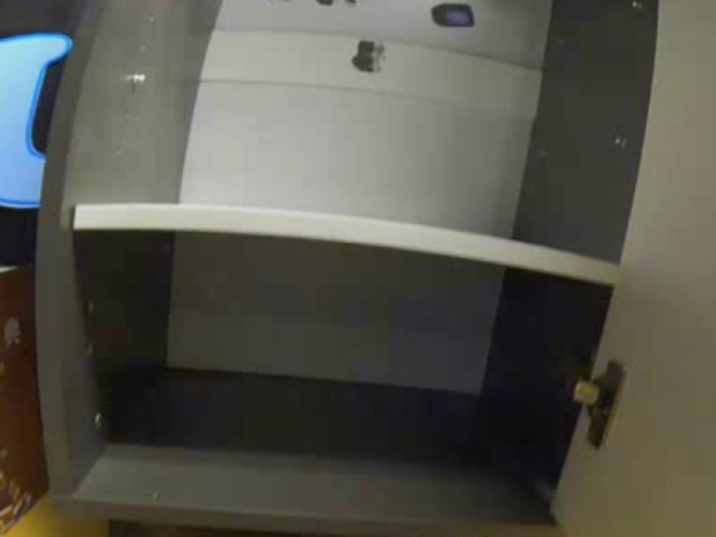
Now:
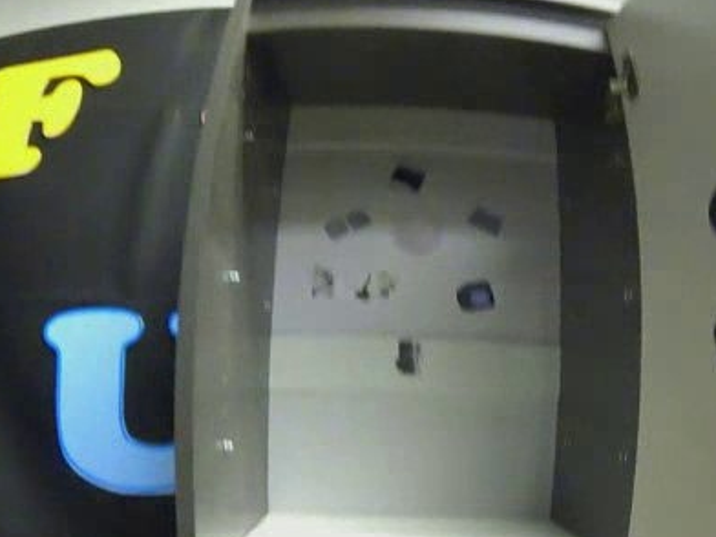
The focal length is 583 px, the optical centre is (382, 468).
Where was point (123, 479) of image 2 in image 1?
[17, 192]
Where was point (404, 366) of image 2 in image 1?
[362, 64]
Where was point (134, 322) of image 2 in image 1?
[61, 43]
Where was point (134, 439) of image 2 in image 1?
[37, 151]
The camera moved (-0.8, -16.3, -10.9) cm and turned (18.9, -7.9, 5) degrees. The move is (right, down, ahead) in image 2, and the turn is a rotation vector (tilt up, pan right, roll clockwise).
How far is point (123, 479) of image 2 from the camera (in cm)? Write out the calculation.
Same point in image 1: (17, 192)
Lens distortion: too large to triangulate
Depth ≈ 88.3 cm
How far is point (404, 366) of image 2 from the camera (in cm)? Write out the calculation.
Same point in image 1: (362, 64)
Lens distortion: too large to triangulate
Depth ≈ 73.7 cm
